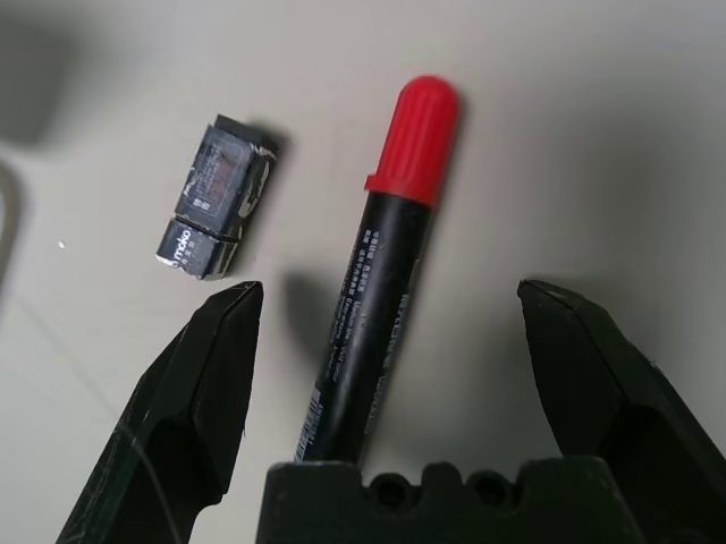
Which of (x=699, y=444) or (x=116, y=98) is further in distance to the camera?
(x=116, y=98)

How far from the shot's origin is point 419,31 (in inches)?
4.67

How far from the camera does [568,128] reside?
114mm

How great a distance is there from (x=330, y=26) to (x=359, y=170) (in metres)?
0.040

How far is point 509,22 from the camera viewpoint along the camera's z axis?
115mm

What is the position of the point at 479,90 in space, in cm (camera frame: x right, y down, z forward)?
(3.2, -4.8, 11.7)

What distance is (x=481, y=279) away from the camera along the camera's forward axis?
0.121 meters

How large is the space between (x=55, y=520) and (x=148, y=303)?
78 millimetres

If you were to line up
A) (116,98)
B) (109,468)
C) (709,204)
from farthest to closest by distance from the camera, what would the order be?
(116,98), (709,204), (109,468)

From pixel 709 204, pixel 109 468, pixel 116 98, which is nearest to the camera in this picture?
pixel 109 468

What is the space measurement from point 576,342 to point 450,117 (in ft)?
0.205

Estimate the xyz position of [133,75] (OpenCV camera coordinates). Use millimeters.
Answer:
(-67, -59, 132)

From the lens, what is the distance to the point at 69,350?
139 millimetres

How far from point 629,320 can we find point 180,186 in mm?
131

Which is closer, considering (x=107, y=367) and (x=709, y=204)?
(x=709, y=204)

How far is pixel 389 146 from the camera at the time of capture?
0.378ft

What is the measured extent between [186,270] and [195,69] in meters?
0.059

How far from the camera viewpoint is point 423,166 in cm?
11.3

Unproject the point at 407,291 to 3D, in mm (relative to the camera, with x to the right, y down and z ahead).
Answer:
(14, 5, 119)

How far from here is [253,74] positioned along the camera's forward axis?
0.414 ft

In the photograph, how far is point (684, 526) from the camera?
67mm

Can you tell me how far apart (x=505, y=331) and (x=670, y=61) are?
79 millimetres

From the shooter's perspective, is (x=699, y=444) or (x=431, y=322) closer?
(x=699, y=444)
